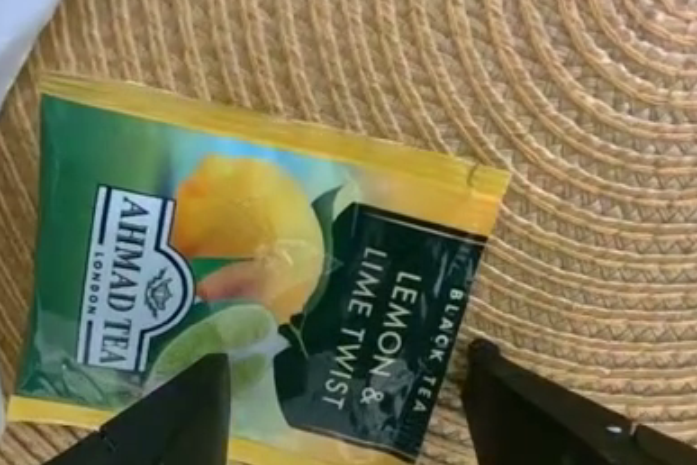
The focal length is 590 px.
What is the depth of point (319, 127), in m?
0.096
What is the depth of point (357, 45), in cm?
9.3
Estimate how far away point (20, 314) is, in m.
0.106
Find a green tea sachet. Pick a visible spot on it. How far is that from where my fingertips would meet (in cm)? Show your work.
Where the fingertips would meet: at (362, 385), depth: about 10.9 cm
Green tea sachet: at (258, 237), depth: about 9.8 cm
Ahead = object depth - fingertip depth = 9.8 - 10.9 = -1.1 cm
Right of the fingertips: about -1.8 cm
Down from the fingertips: about -2.7 cm
Total distance = sqrt(ahead^2 + right^2 + down^2) = sqrt((-1.1)^2 + (-1.8)^2 + (-2.7)^2) = 3.4 cm
